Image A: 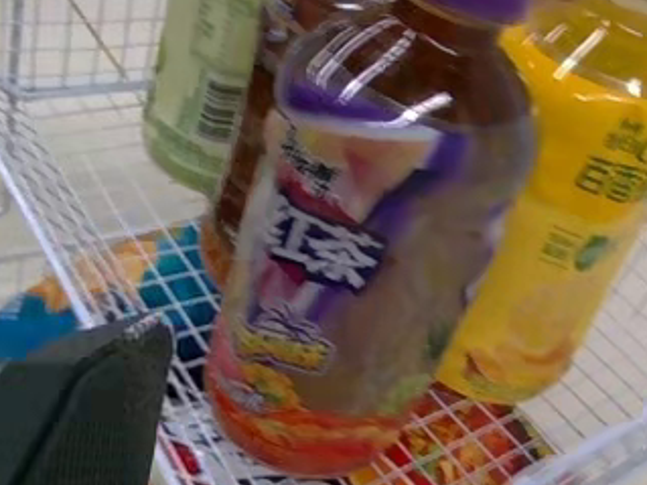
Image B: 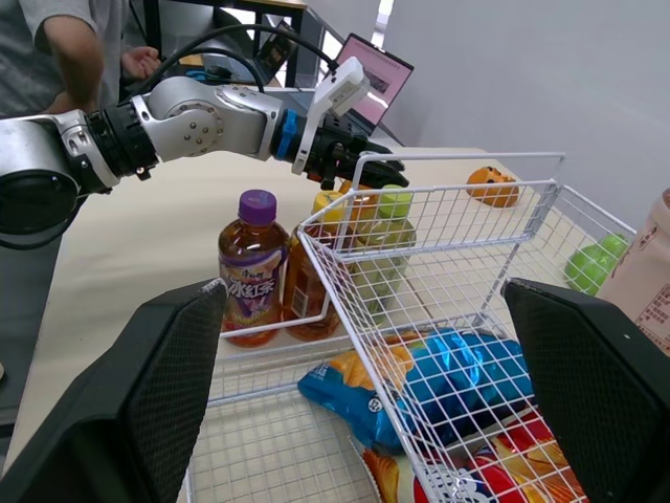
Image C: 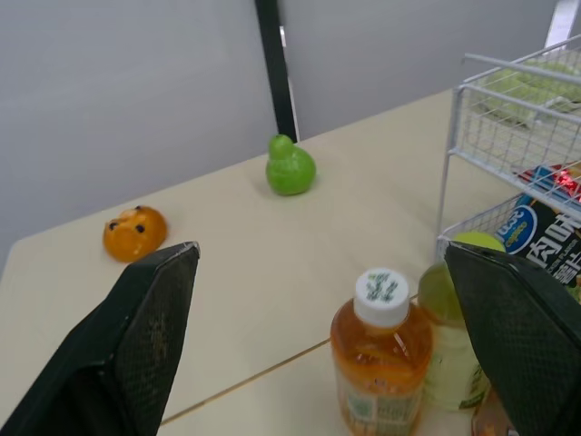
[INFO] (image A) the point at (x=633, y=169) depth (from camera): 19.6 centimeters
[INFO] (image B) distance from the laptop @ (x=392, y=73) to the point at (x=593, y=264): 77.8 centimeters
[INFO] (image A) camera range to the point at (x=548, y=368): 24.0 centimeters
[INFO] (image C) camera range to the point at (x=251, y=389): 31.8 centimeters
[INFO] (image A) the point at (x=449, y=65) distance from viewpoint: 17.0 centimeters
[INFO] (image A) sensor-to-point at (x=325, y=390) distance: 20.5 centimeters
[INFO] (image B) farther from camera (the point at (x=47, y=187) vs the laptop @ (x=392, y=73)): the laptop @ (x=392, y=73)
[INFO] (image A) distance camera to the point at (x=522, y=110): 17.8 centimeters
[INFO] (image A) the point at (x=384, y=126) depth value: 16.1 centimeters
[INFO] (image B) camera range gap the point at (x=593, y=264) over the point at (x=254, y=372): 15.5 centimeters
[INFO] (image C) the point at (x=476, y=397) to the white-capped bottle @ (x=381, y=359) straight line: 10.9 centimeters
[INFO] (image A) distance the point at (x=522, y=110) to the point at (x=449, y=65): 2.1 centimeters
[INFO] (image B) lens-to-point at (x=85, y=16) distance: 80.1 centimeters
